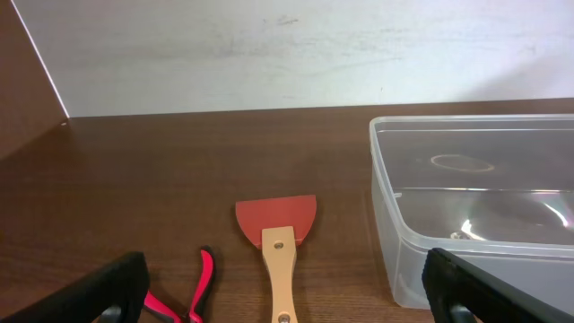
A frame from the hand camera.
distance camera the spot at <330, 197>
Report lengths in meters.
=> 0.375 m.
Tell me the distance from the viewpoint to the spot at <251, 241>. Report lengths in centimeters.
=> Around 30.7 cm.
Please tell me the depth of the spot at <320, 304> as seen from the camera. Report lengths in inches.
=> Depth: 10.1 in.
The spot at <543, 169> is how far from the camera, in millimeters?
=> That's 330 mm.
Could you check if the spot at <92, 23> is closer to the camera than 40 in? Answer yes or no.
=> Yes.
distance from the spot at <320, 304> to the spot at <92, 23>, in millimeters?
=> It comes to 643 mm.
